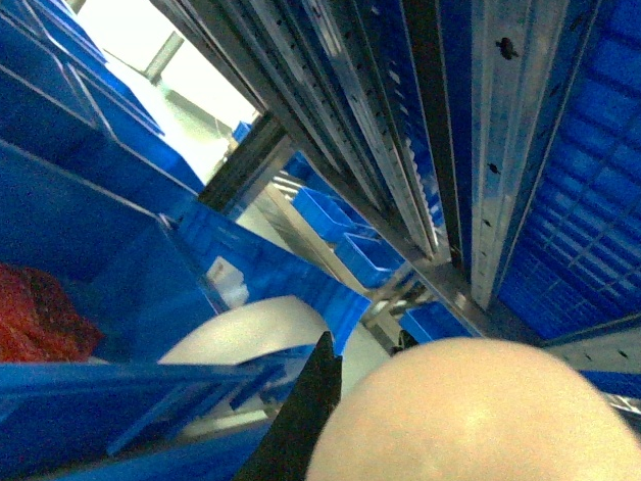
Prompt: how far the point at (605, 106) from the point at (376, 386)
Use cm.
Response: 20 cm

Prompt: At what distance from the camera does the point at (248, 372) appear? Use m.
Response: 0.54 m

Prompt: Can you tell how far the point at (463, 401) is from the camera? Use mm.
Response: 66 mm

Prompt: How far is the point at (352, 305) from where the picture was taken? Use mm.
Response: 838 mm

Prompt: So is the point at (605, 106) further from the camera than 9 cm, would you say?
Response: yes

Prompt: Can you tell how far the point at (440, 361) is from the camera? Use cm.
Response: 8 cm

